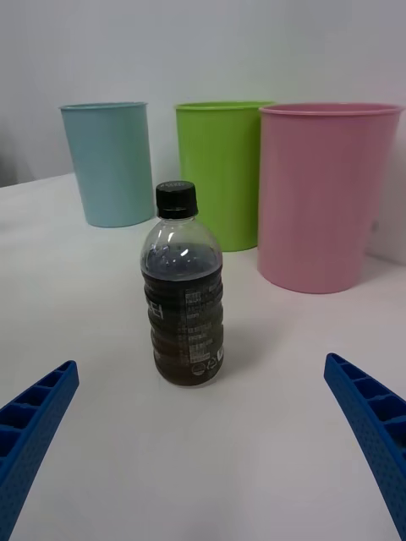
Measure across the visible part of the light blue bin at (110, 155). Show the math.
Actual size: about 14.4 cm
Edges: (75, 167), (150, 161)
Size in pixels = sqrt((150 - 75)^2 + (167 - 161)^2) = 75 px
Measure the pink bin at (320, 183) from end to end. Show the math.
Actual size: about 26.3 cm
Edges: (328, 293), (331, 103)
Size in pixels = sqrt((331 - 328)^2 + (293 - 103)^2) = 190 px
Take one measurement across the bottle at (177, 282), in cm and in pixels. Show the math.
Actual size: about 6.4 cm
Edges: (145, 283), (222, 282)
Size in pixels = sqrt((222 - 145)^2 + (283 - 282)^2) = 77 px
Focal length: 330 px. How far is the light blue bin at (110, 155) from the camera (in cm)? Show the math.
Depth = focal length * actual size / size in pixels = 330 * 14.4 / 75 = 63.4 cm
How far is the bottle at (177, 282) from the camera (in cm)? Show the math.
Depth = focal length * actual size / size in pixels = 330 * 6.4 / 77 = 27.4 cm
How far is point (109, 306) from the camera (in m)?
0.434
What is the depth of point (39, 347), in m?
0.368
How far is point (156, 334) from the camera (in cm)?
29.4
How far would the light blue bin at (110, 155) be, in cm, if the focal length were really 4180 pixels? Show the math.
Depth = focal length * actual size / size in pixels = 4180 * 14.4 / 75 = 802.6 cm
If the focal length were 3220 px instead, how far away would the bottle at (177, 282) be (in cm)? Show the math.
Depth = focal length * actual size / size in pixels = 3220 * 6.4 / 77 = 267.6 cm
